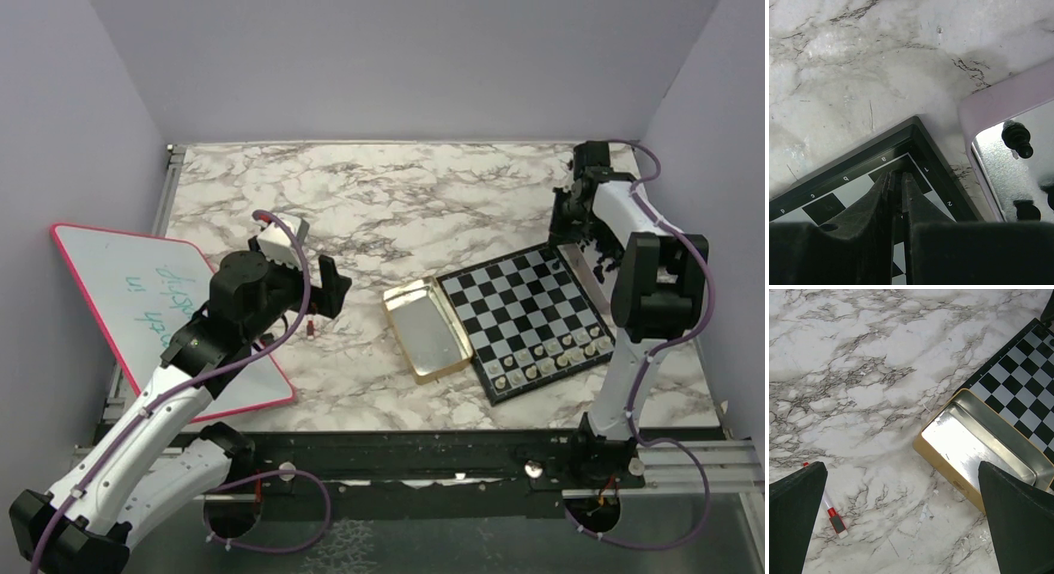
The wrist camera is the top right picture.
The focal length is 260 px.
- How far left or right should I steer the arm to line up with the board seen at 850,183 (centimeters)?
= 3.4 left
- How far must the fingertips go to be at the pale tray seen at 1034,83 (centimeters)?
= 8.7
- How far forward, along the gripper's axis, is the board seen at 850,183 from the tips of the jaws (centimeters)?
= 1.2
